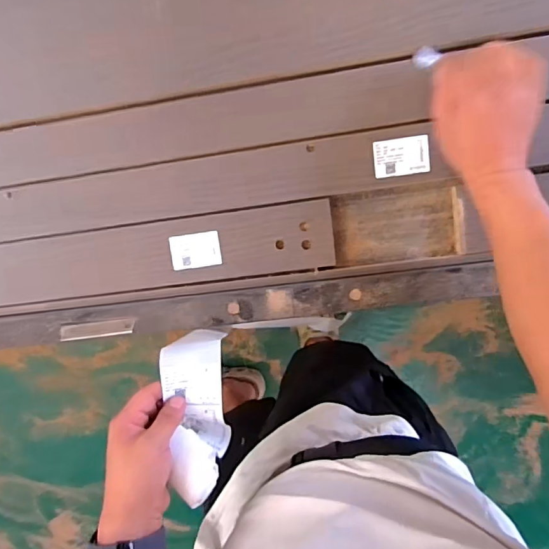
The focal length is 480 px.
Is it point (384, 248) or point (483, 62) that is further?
point (384, 248)

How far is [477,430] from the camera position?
1.317m

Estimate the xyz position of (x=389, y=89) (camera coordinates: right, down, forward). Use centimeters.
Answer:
(12.2, -19.7, 52.6)

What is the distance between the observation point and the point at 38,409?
1.411 m

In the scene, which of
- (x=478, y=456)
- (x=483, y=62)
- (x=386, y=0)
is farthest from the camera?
(x=478, y=456)

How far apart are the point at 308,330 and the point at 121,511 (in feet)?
2.905

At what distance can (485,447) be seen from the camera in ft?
4.299

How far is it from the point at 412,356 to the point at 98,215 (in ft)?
3.334

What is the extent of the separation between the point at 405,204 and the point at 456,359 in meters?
0.881

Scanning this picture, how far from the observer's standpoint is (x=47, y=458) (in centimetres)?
146.6

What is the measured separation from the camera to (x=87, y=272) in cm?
63.2

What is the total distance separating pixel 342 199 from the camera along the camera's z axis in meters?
0.573

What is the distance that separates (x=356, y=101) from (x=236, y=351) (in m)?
0.984

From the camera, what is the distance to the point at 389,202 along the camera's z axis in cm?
57.6

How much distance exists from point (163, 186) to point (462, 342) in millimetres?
989

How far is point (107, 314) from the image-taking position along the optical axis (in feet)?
1.893

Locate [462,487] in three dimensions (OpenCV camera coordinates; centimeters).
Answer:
(17.2, 19.5, 42.7)

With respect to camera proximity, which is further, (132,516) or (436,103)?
(436,103)

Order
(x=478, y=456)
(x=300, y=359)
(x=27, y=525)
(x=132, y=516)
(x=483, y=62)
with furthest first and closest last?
(x=27, y=525)
(x=478, y=456)
(x=300, y=359)
(x=483, y=62)
(x=132, y=516)

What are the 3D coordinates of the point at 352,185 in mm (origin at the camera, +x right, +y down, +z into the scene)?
(90, -101, 559)

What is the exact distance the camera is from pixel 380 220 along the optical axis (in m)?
0.568

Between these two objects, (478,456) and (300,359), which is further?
(478,456)

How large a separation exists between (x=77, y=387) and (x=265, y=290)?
118.1 centimetres
